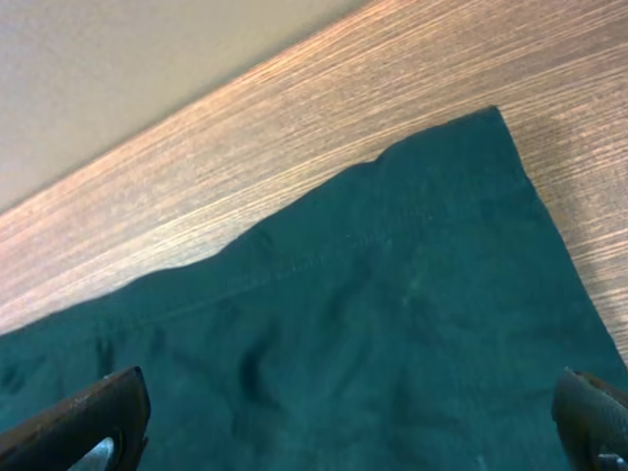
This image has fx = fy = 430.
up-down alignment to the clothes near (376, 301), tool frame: 0.063 meters down
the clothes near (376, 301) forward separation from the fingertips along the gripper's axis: 0.130 meters
